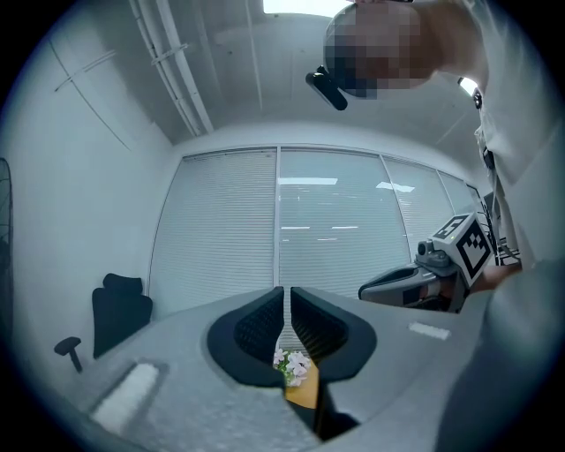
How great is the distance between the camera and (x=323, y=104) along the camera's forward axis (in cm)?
147.1

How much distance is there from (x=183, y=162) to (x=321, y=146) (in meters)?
1.477

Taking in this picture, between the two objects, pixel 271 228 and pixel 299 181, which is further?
pixel 299 181

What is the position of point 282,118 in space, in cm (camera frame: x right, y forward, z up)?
(-2.8, 134.6, 125.5)

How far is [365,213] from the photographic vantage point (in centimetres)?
97.1

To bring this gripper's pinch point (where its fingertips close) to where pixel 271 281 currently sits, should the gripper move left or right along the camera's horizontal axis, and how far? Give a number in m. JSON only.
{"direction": "left", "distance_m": 0.093}

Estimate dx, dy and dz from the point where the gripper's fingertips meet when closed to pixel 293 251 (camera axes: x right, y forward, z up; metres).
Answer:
(0.054, 0.780, -0.134)

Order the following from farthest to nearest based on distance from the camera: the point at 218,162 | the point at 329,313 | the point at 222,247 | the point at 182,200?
1. the point at 218,162
2. the point at 182,200
3. the point at 222,247
4. the point at 329,313

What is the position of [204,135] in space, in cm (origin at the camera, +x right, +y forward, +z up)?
(-96.7, 129.3, 106.9)

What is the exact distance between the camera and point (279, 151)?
1167 millimetres

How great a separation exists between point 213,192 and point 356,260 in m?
1.251

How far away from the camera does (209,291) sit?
0.801 meters

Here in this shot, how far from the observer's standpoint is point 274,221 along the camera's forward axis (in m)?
0.957

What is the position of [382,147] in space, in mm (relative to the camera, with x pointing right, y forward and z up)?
(1146, 1220, 887)

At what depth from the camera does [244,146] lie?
118.3 centimetres

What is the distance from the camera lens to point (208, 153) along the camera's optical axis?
1181mm

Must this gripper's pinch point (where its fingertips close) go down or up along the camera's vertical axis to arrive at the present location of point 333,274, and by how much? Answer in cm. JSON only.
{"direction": "down", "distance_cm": 28.8}

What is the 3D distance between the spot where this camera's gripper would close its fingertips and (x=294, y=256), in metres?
0.789

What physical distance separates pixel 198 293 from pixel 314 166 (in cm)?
138.6

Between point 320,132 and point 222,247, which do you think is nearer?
point 222,247

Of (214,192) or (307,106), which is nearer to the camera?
(214,192)

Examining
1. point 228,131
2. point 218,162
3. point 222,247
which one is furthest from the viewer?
point 228,131

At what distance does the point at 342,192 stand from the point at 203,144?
5.059 feet

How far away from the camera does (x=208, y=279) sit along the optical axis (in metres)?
0.828

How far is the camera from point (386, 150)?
1208mm

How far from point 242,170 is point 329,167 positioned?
0.785 metres

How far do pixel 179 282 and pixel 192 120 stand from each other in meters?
1.661
